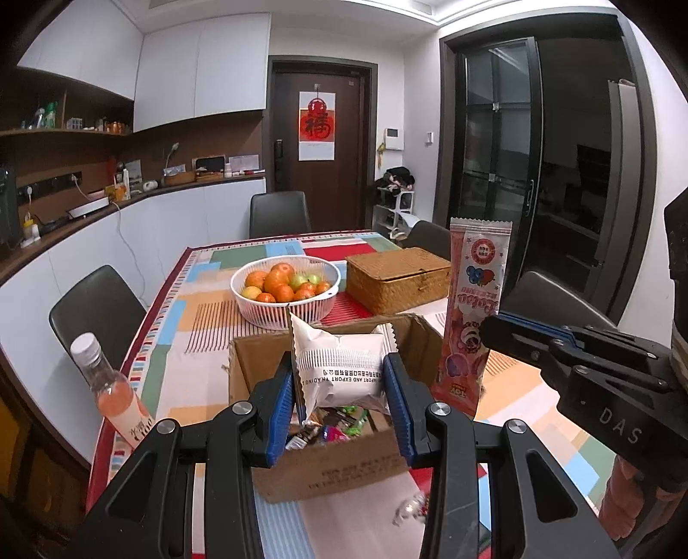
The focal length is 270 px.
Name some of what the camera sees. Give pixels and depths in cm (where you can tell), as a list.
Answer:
- wicker box (398, 277): 57.3 cm
- pink packet (471, 310): 15.2 cm
- open cardboard box (327, 467): 19.4 cm
- white snack packet (340, 368): 10.3 cm
- pink drink bottle (114, 389)

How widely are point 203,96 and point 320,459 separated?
6.770ft

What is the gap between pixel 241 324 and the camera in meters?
0.557

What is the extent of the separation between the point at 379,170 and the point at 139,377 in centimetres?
238.2

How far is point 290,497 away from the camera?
0.740 ft

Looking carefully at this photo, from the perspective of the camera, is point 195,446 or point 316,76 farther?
point 316,76

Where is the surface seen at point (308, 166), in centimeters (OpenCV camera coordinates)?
(-29.6, -115.1, 220.3)

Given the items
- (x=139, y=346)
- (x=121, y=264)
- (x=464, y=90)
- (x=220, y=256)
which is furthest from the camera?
(x=464, y=90)

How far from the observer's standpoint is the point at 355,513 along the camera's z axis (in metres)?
0.228

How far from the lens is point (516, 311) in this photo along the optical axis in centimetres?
62.6

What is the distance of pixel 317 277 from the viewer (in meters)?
0.671

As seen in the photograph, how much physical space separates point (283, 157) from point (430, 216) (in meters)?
1.370

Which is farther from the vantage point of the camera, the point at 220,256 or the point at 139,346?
the point at 220,256

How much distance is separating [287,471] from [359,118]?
2639 millimetres

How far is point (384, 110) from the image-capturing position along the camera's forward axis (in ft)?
6.452

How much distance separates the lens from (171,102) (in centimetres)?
119.1

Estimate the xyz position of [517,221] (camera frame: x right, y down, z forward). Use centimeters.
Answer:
(106.3, -43.2, 129.9)

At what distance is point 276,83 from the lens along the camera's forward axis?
173.6 cm
